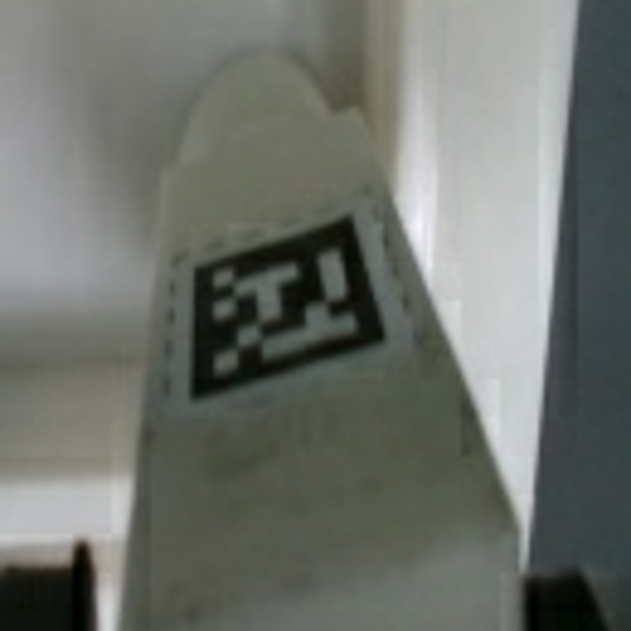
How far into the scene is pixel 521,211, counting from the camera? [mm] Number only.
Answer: 126
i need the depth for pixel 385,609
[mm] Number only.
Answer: 64
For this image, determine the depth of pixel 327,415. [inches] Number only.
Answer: 2.9
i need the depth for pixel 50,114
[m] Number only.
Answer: 0.137
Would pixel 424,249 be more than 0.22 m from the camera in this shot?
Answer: no
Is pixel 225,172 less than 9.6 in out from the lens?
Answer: yes
